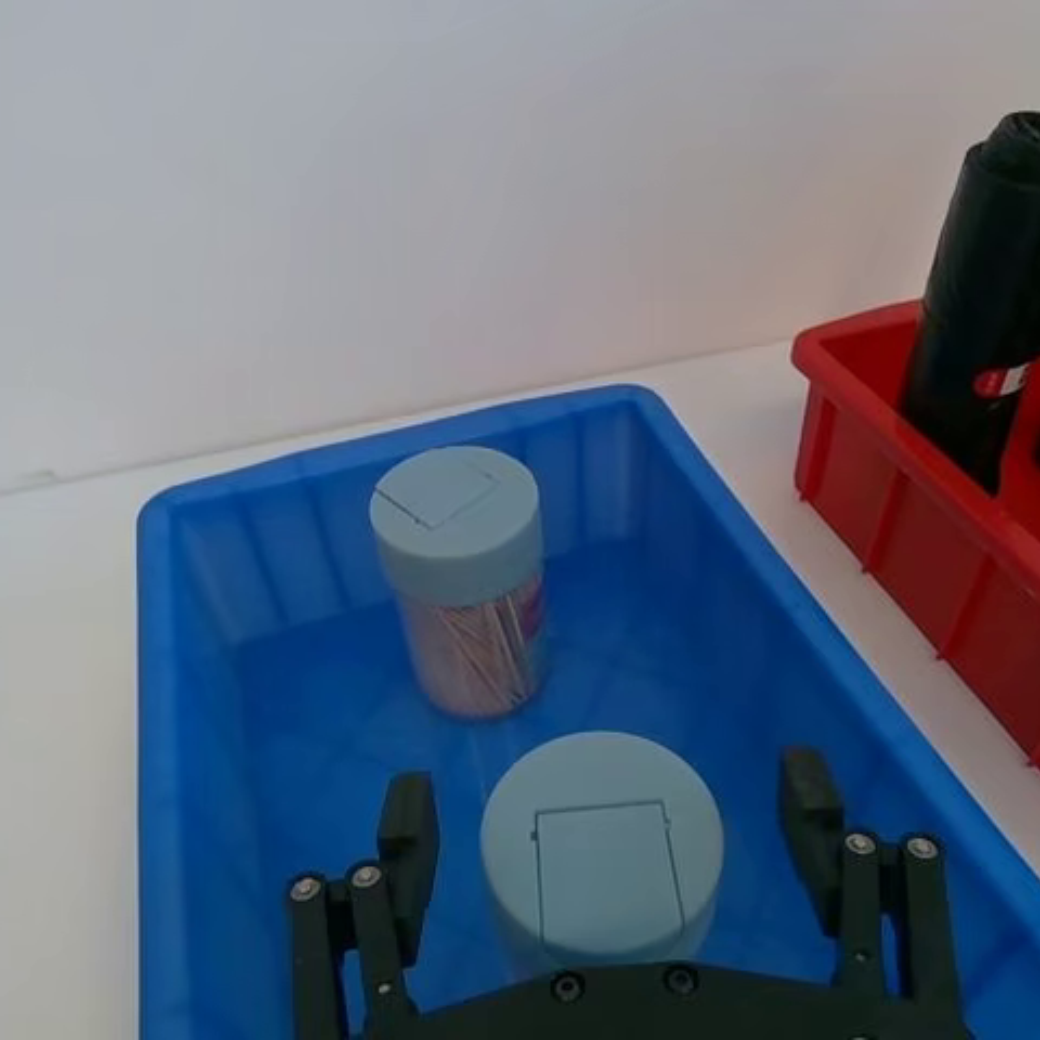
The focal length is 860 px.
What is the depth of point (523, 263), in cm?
38.8
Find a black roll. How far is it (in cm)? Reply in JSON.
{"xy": [1028, 239], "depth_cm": 24.1}
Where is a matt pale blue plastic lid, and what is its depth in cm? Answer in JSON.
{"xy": [453, 510], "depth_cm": 23.7}
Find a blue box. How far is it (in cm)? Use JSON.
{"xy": [280, 703], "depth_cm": 28.5}
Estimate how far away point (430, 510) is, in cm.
23.7
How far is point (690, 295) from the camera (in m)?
0.43
